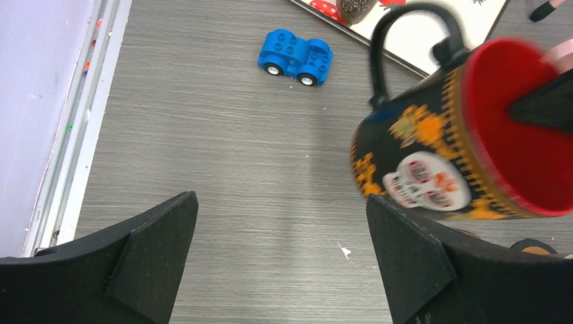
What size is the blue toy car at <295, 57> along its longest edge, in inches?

About 3.7 inches

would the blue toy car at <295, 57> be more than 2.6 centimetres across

Yes

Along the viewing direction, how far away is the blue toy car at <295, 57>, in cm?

About 37.7 centimetres

